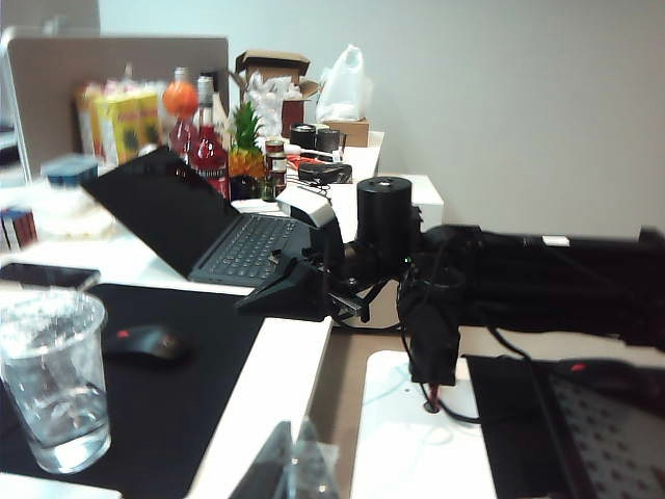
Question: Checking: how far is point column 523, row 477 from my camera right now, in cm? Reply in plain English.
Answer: The camera sees point column 523, row 477 at a depth of 46.1 cm.

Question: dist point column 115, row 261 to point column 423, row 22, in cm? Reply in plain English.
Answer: Point column 115, row 261 and point column 423, row 22 sit about 176.0 cm from each other.

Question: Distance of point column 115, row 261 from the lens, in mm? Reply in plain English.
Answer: Seen from the camera, point column 115, row 261 lies at a depth of 830 mm.

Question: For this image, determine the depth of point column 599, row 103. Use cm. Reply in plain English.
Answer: The depth of point column 599, row 103 is 212.7 cm.

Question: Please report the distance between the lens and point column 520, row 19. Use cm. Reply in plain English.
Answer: Point column 520, row 19 sits 202.5 cm from the camera.

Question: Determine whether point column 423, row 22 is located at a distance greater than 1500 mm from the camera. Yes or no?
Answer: yes

